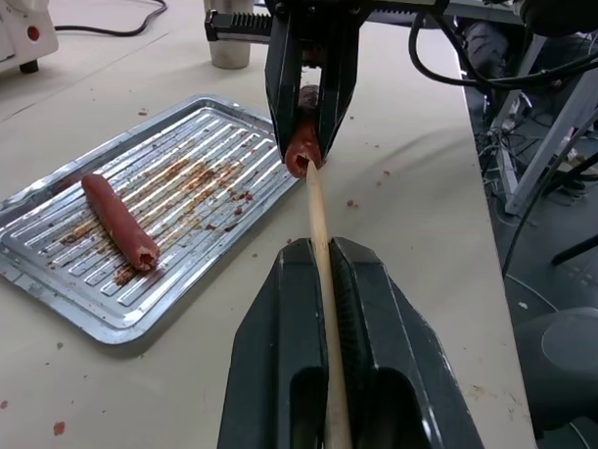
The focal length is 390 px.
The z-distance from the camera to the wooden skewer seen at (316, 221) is 10.9 centimetres.
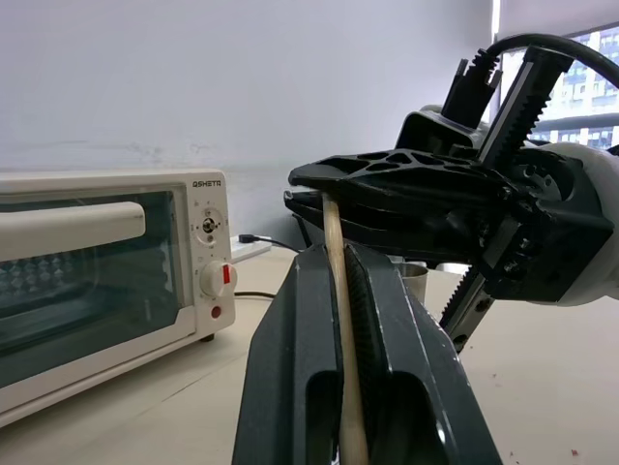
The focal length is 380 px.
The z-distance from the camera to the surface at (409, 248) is 12.9 centimetres.
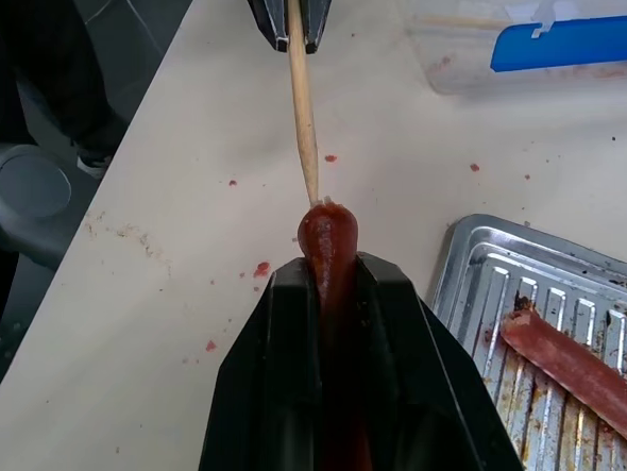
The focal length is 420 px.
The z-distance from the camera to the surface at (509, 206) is 20.5 centimetres.
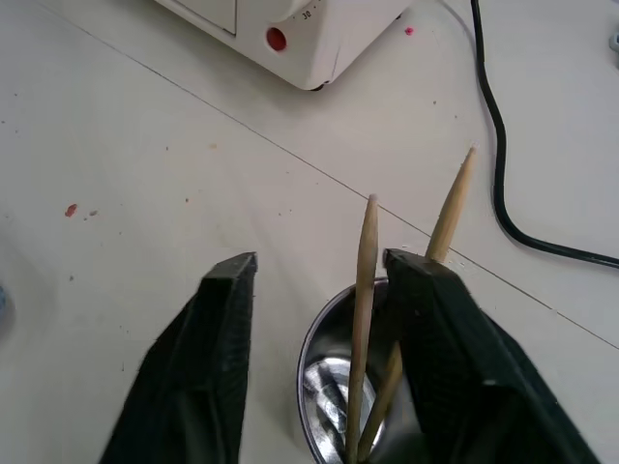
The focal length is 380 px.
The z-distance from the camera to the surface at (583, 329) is 20.6 centimetres.
